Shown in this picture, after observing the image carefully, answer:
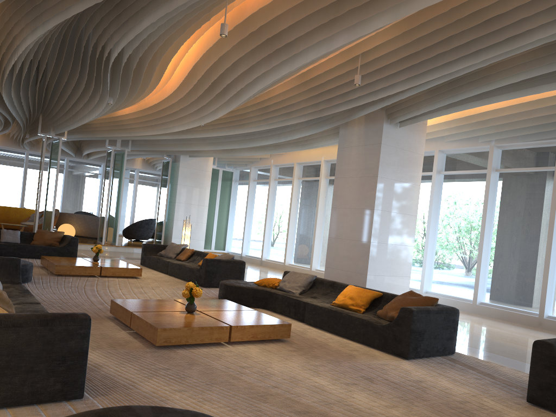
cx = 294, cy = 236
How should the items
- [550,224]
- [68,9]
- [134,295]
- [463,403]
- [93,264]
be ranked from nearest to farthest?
[463,403] < [68,9] < [134,295] < [550,224] < [93,264]

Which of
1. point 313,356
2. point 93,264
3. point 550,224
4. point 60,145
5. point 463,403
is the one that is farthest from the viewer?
point 60,145

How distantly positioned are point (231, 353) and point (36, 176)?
19745 mm

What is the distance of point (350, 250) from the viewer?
375 inches

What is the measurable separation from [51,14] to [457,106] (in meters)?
5.93

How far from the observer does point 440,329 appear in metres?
5.58

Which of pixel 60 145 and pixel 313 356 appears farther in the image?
pixel 60 145

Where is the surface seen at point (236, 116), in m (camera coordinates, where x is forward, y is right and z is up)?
(11.26, -1.36, 2.80)

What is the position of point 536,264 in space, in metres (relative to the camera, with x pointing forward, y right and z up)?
(9.23, 4.63, -0.54)

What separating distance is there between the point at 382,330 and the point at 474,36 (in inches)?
137

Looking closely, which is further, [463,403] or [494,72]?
[494,72]

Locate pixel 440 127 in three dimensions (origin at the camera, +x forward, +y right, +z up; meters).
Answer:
(10.48, 3.16, 2.36)

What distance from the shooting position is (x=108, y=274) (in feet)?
30.7

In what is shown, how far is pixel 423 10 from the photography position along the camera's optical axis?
5693mm

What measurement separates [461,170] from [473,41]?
5.47 metres

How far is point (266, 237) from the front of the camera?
54.5ft

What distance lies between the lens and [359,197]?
372 inches

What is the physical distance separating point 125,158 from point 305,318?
11498 mm

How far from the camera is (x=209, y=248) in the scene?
59.8ft

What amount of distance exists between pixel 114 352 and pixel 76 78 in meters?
7.25

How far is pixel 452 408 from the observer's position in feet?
12.7

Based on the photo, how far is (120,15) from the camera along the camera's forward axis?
6145 millimetres

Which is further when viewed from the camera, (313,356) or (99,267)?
(99,267)
